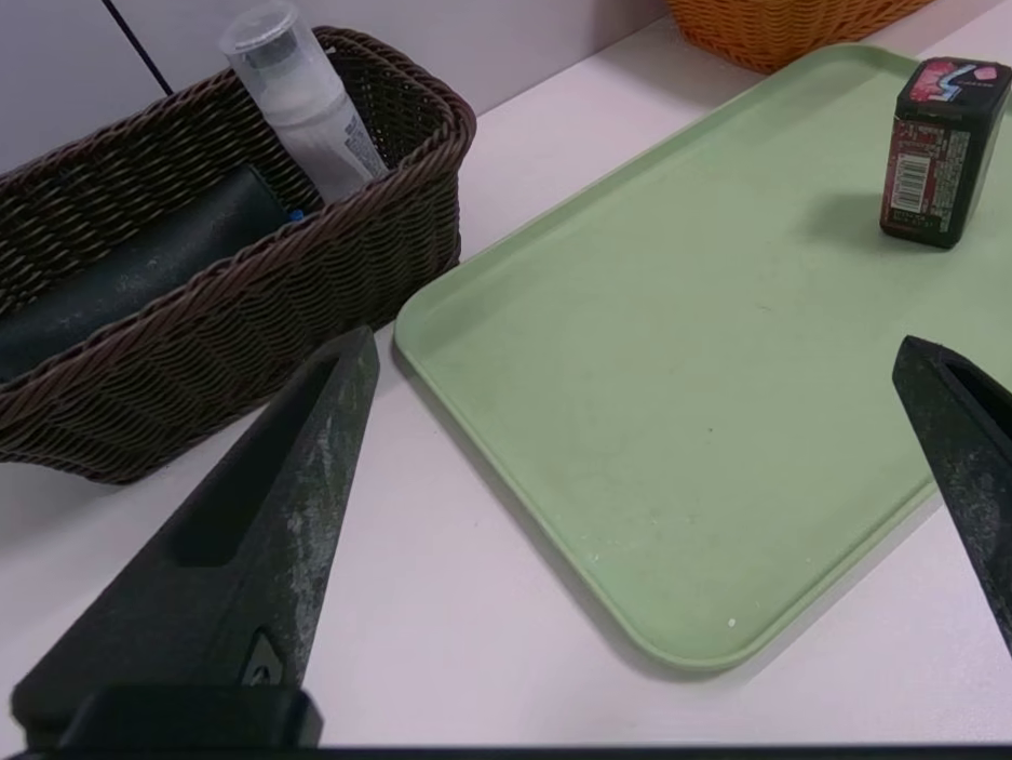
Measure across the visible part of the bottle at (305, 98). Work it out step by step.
Physical span: about 3.9 cm
Opposite edges: (269, 123), (338, 77)
Span in the image = sqrt((338 - 269)^2 + (123 - 77)^2) = 83 px
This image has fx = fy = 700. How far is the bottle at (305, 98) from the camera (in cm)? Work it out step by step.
Depth = focal length * physical span / span in the image = 700 * 3.9 / 83 = 32.9 cm
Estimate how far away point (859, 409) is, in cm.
31.2
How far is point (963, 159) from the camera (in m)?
0.318
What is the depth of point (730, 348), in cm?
35.0
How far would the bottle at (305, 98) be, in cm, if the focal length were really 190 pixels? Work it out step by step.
Depth = focal length * physical span / span in the image = 190 * 3.9 / 83 = 8.9 cm
